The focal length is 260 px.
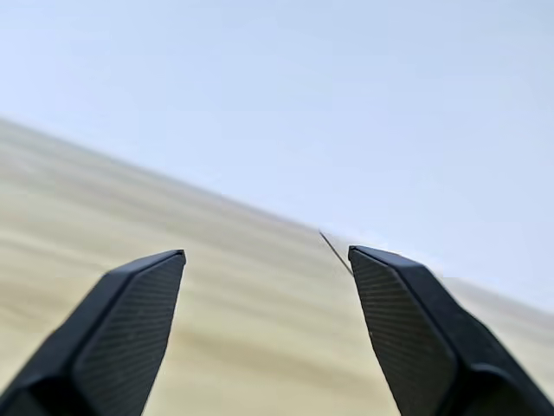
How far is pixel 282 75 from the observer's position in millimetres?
463

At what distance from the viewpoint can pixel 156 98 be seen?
47.3 centimetres

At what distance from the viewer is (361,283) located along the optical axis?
0.09 metres

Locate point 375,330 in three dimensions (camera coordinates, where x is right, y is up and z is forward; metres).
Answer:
(0.031, -0.033, 0.082)

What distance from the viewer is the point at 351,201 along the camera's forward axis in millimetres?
553

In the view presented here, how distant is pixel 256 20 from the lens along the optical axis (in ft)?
1.41

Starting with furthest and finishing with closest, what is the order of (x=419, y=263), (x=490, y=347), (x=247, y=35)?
(x=247, y=35) → (x=419, y=263) → (x=490, y=347)

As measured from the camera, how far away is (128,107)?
48.0 cm

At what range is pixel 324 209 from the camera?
557 millimetres

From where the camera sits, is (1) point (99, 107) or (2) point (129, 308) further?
(1) point (99, 107)

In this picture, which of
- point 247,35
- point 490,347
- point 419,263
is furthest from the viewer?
point 247,35

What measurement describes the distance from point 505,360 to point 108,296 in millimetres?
84

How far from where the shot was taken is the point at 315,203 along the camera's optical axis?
554mm

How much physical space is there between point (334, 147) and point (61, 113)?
0.52 meters

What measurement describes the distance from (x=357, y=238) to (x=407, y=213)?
11.6 cm

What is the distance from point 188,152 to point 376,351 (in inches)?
20.07

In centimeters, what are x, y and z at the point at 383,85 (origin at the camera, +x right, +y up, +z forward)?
(19.6, 24.7, 47.2)

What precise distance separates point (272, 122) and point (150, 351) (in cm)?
48.0

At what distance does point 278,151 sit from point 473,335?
19.49 inches

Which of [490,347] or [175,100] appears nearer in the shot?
[490,347]

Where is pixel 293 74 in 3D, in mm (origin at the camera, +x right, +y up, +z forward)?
(34, 261, 463)

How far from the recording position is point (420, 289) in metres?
0.06

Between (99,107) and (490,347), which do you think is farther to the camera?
(99,107)
